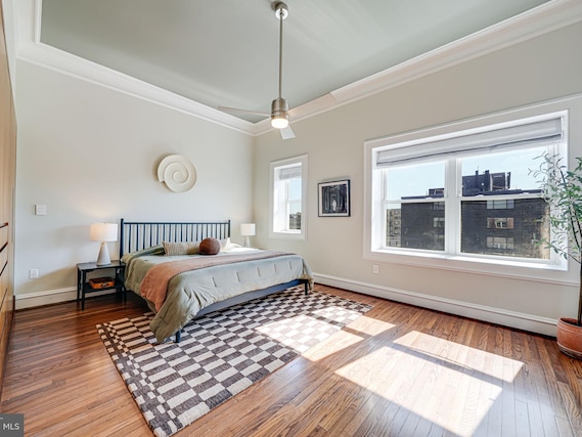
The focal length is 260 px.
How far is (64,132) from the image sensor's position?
3.13 metres

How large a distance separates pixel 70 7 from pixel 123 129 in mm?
1506

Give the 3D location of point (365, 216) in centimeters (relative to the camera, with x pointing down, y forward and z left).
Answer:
(-3, 381, -108)

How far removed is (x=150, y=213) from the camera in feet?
12.9

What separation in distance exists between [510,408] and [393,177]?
280 cm

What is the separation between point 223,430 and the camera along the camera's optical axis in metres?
1.38

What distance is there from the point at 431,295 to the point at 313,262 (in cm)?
180

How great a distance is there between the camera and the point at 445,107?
10.4 ft

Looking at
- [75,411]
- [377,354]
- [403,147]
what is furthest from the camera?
[403,147]

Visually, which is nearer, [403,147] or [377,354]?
[377,354]

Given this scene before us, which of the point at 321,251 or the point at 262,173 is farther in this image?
the point at 262,173

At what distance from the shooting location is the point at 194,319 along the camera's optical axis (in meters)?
2.79

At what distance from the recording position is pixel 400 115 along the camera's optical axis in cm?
350

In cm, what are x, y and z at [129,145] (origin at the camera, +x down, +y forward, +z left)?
(-107, 369, 238)

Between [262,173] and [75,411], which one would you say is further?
[262,173]

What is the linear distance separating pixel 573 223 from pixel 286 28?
126 inches

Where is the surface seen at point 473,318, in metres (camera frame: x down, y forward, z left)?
(1.12, 2.98, -2.03)

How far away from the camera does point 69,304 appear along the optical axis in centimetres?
309

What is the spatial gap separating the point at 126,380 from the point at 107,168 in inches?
114

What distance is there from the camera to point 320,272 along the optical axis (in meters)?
4.36

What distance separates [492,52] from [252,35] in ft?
8.44

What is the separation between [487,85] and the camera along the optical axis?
2.89 m

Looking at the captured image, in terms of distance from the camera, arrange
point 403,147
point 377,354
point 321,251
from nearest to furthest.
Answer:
point 377,354 < point 403,147 < point 321,251
